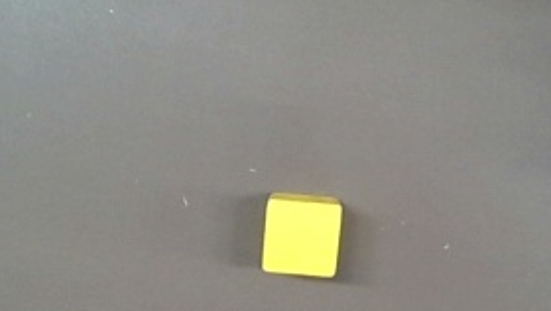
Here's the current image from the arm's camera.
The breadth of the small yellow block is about 5.0 cm.
